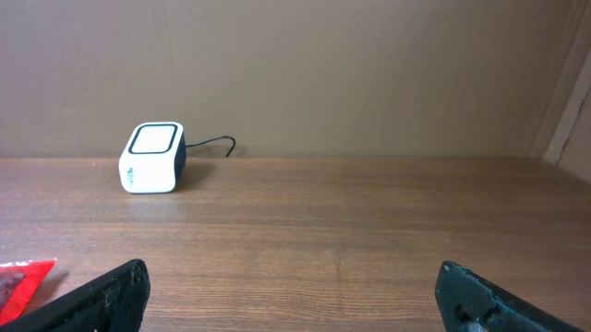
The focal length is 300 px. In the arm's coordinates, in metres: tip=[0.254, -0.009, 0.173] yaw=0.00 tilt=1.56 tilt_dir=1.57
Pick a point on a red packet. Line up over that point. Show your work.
Red packet: at (23, 275)
Going straight down, the gripper lands: below the image
Gap right in the image ≈ -0.278 m
Gap up in the image ≈ 0.157 m
Image right, in the arm's axes = (cos(yaw), sin(yaw)) = (cos(0.00), sin(0.00)) = (1.000, 0.000)
Image up, in the arm's axes = (-sin(yaw), cos(yaw)) = (0.000, 1.000)
Move = gap right * image right + gap up * image up = -0.278 * (1.000, 0.000) + 0.157 * (0.000, 1.000) = (-0.278, 0.157) m
Goal = tip + move = (0.254, -0.009) + (-0.278, 0.157) = (-0.024, 0.148) m
Length of the move = sqrt((-0.278)^2 + 0.157^2) = 0.319 m
Lined up to begin with (within 0.02 m)? 0.319 >= 0.02, so no
